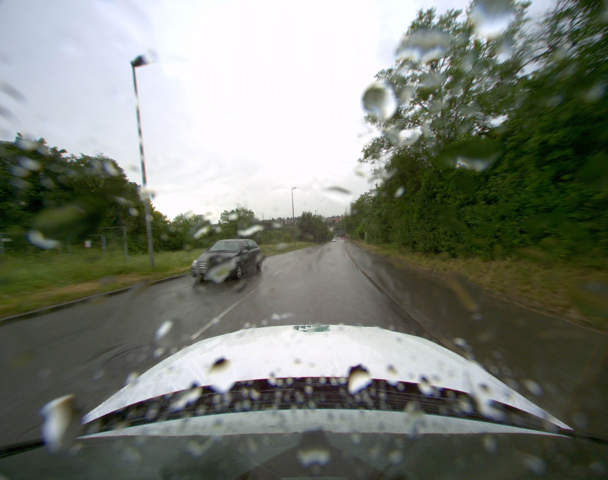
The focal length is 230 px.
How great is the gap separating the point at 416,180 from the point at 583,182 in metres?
7.23

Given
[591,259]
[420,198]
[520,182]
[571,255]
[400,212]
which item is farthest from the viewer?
[400,212]

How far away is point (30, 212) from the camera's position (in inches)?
705

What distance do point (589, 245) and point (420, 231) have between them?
6849 millimetres

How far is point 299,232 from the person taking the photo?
6901 cm

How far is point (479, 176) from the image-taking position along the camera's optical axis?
22.8 feet

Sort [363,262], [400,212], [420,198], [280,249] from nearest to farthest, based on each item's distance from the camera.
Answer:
[420,198], [363,262], [400,212], [280,249]

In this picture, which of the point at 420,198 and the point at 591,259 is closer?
the point at 591,259

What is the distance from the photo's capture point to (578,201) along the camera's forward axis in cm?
455

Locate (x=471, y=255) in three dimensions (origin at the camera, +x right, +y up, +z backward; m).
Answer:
(5.45, -0.56, -7.61)

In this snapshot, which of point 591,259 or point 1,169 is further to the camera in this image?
point 1,169

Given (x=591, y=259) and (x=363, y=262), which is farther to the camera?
(x=363, y=262)

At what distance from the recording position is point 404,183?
14178mm

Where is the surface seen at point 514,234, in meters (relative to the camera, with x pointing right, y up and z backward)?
(5.15, 0.11, -5.68)

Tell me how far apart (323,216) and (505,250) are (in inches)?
2908

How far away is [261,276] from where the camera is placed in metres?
9.58

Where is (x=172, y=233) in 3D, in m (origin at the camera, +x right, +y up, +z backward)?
(-21.41, 0.88, -35.96)

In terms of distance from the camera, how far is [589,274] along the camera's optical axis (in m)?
4.09

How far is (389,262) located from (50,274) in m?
13.2

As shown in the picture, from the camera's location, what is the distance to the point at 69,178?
60.6 ft

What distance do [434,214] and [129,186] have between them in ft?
89.4

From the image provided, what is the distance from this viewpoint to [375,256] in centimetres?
1650

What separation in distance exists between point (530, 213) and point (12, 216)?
27.2 m
